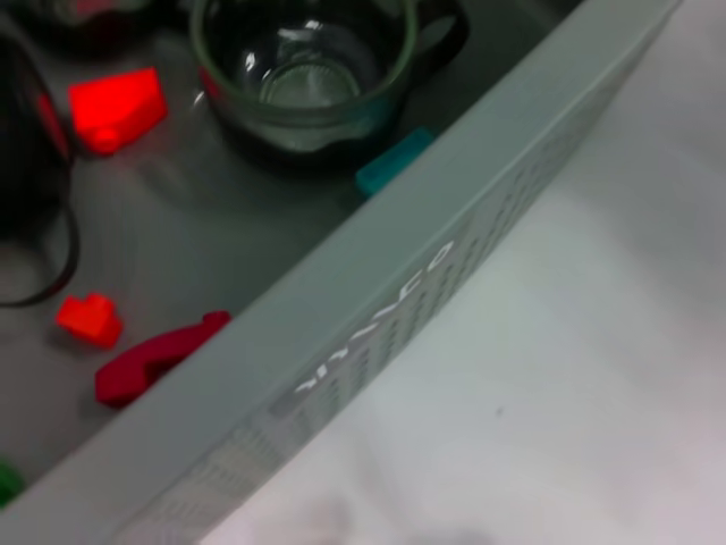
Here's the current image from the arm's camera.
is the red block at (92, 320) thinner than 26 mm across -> yes
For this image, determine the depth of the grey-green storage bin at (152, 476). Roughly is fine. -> ~80 mm
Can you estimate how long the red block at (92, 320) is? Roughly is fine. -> ~21 mm
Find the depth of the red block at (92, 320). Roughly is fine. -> ~225 mm
